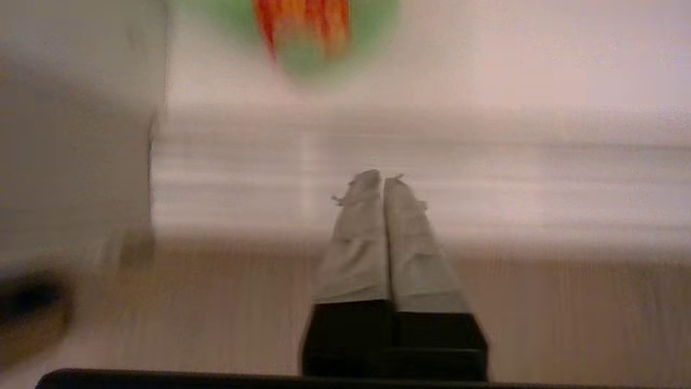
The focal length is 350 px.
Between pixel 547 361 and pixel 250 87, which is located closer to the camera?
pixel 250 87

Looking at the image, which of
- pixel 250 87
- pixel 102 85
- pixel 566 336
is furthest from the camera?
pixel 566 336

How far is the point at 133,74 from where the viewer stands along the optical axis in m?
0.25

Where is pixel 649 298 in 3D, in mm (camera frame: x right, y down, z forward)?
(336, 110, 384)

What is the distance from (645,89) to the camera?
11.92 inches

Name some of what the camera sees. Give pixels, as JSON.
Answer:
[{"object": "toy", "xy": [318, 33]}]

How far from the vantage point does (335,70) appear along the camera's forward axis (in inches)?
11.66

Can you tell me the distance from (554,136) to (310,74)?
0.22 meters

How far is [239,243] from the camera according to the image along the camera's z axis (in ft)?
1.22

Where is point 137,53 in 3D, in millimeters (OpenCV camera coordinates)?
(-147, -103, 249)

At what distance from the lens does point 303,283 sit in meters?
0.37

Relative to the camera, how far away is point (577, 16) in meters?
0.30

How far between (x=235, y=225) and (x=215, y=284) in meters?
0.10

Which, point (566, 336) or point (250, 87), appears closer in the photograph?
point (250, 87)

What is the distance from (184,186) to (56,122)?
11.5 cm

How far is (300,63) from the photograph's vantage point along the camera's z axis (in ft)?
0.97

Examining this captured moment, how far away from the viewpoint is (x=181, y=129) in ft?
0.99

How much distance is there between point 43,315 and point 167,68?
0.860ft
